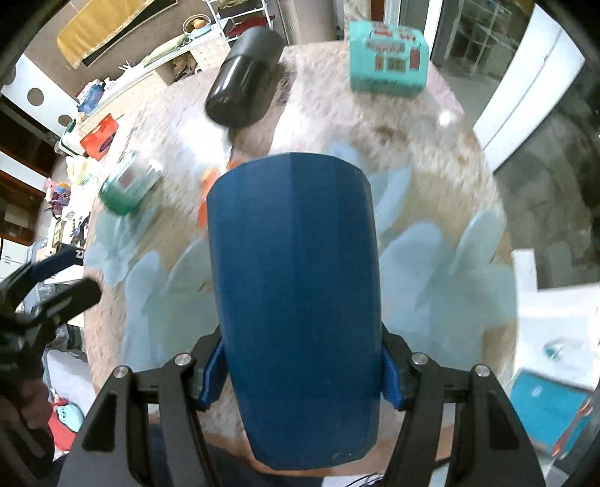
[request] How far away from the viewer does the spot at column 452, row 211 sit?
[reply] around 21.3 centimeters
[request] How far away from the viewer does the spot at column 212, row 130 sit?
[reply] around 28.0 centimeters
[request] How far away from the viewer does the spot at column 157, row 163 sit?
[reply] around 28.8 centimeters
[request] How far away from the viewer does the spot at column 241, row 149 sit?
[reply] around 26.4 centimeters
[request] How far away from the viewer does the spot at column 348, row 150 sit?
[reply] around 24.3 centimeters
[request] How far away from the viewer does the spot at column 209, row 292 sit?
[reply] around 23.6 centimeters
